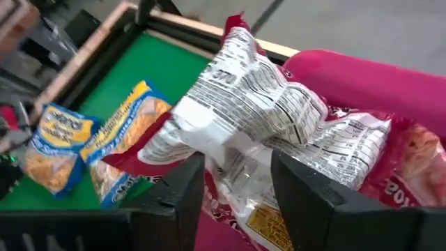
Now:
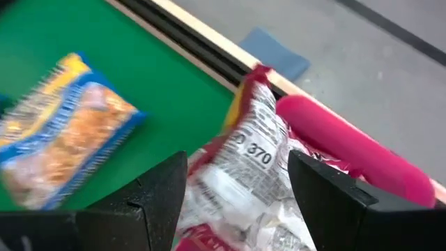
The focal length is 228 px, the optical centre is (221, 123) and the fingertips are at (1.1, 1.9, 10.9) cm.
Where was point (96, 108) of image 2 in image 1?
[148, 113]
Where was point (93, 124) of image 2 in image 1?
[145, 126]
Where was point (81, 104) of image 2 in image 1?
[139, 112]
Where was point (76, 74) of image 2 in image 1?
[140, 93]
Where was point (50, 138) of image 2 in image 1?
[119, 141]
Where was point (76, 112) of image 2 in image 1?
[135, 119]
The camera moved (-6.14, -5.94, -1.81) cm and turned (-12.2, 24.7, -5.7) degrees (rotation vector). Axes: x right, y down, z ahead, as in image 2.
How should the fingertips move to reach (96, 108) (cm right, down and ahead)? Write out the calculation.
Match in image 1: (148, 113)
Lens distortion: small
Without the rotation = (148, 113) rotated by (12.2, -24.7, 5.7) degrees = (10, 36)
Shift in x = 10 - 96 = -86 px
Pixels from centre = 10 - 221 = -211 px
Depth = (focal length * move right - pixels from centre * move ahead) / shift = (228 * (-6.14) - (-211) * (-1.81)) / (-86) = (-1399.92 - 381.91) / (-86) = -1781.83 / (-86) = 20.7 cm
Right of the camera ≈ -11.5 cm
Down from the camera ≈ -1.4 cm
From the fingertips = (right, down, depth) - fingertips = (-11.5, -1.4, 20.7) - (1.1, 1.9, 10.9) = (-12.6, -3.3, 9.8) cm
Would closing now pinch that exact spot? no
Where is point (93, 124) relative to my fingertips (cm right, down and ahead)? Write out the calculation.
Match in image 1: (145, 126)
Lens distortion: small
Without the rotation = (145, 126) rotated by (12.2, -24.7, 5.7) degrees = (5, 53)
Shift in x = 5 - 93 = -88 px
Pixels from centre = 5 - 221 = -216 px
Depth = (focal length * move right - pixels from centre * move ahead) / shift = (228 * (-6.14) - (-216) * (-1.81)) / (-88) = (-1399.92 - 390.96) / (-88) = -1790.88 / (-88) = 20.4 cm
Right of the camera = (x - centre x) * depth / focal length = (93 - 221) * 20.4 / 228 = -11.5 cm
Down from the camera = (y - centre y) * depth / focal length = (124 - 123) * 20.4 / 228 = 0.1 cm
From the fingertips = (right, down, depth) - fingertips = (-11.5, 0.1, 20.4) - (1.1, 1.9, 10.9) = (-12.6, -1.8, 9.5) cm
Would closing now pinch that exact spot? no
